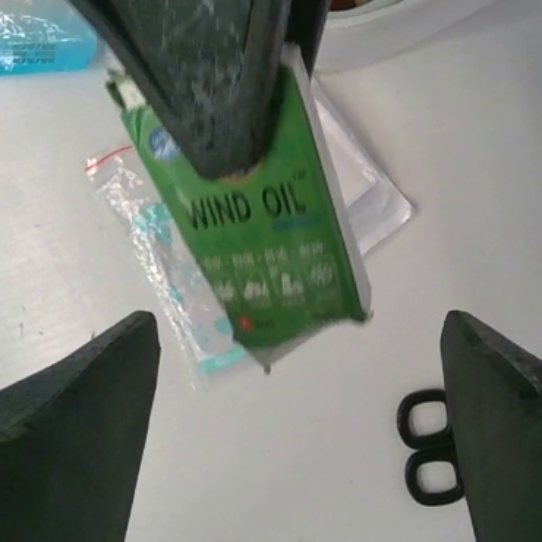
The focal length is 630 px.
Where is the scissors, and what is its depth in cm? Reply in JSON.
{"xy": [432, 447], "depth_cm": 33.2}
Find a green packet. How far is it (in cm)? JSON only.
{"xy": [261, 220], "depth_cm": 12.0}
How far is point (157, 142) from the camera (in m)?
0.117
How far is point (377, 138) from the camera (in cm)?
32.4
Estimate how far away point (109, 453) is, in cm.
11.0
